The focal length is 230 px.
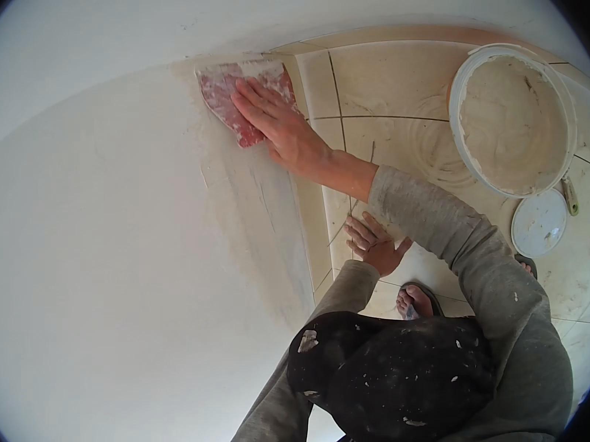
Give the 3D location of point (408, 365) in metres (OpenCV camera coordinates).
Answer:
(0.083, 0.102, 0.123)

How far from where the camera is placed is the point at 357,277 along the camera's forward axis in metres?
0.389

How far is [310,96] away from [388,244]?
0.343 m

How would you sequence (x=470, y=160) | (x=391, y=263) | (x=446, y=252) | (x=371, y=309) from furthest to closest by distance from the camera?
(x=371, y=309)
(x=391, y=263)
(x=446, y=252)
(x=470, y=160)

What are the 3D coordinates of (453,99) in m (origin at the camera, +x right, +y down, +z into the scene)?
(0.159, -0.119, 0.159)

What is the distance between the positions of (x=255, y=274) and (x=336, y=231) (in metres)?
0.250

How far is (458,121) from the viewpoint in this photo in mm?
162

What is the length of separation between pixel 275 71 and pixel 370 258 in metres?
0.408

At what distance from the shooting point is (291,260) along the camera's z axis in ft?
1.519

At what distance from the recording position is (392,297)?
549 mm

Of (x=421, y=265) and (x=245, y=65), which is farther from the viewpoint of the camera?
(x=421, y=265)

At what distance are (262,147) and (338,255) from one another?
1.186 feet

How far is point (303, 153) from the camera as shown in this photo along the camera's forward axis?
0.290 m

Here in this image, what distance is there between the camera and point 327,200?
522 mm

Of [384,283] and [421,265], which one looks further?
[384,283]

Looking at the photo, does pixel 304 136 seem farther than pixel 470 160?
Yes

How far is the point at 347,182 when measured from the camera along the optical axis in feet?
0.956

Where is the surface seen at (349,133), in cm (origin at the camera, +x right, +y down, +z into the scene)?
(10.5, -16.6, 40.2)

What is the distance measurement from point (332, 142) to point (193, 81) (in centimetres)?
28.8

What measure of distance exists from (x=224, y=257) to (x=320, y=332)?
0.173 meters

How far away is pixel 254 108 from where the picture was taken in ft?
0.879

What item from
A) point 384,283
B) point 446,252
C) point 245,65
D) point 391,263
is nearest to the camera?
point 446,252

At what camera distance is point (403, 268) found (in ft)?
1.620
